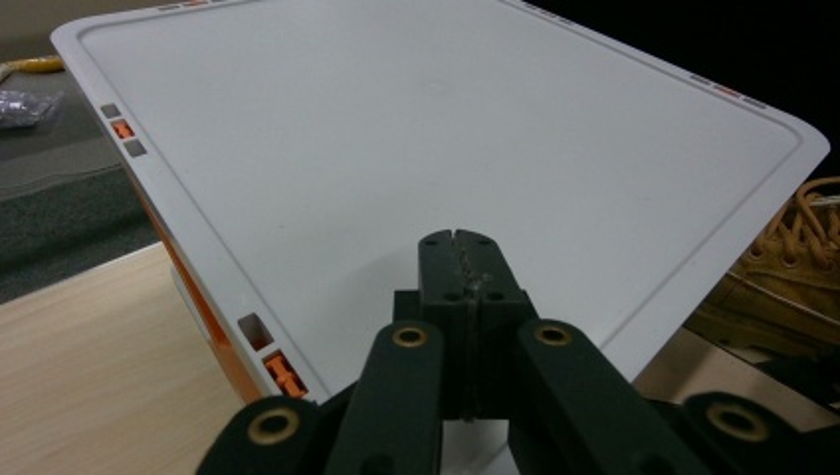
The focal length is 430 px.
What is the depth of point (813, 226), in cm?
27.1
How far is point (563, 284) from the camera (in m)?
0.119
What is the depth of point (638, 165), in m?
0.162
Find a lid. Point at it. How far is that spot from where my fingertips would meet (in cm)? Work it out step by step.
Where the fingertips would meet: pixel (456, 266), depth ≈ 11.4 cm
Lid: pixel (446, 149), depth ≈ 15.7 cm
Forward = object depth - fingertip depth = 15.7 - 11.4 = 4.3 cm
Right of the fingertips ≈ 0.0 cm
Down from the fingertips ≈ -4.0 cm
Total distance = sqrt(forward^2 + right^2 + down^2) = sqrt(4.3^2 + 0.0^2 + (-4.0)^2) = 5.9 cm
